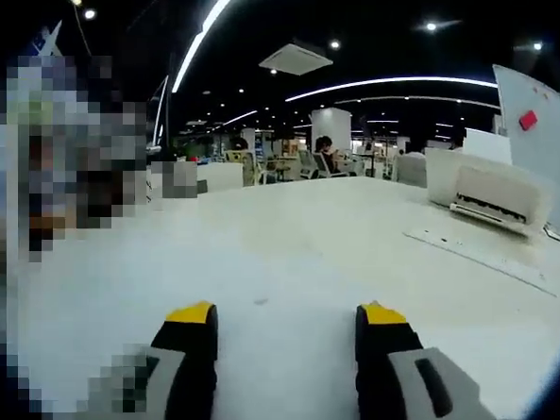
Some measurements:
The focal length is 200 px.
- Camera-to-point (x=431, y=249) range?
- 18.6 centimeters
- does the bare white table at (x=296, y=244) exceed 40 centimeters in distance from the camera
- no
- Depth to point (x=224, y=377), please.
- 6.8 centimeters
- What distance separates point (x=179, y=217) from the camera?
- 31.2 centimeters
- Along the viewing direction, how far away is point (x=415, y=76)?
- 244.4 centimeters
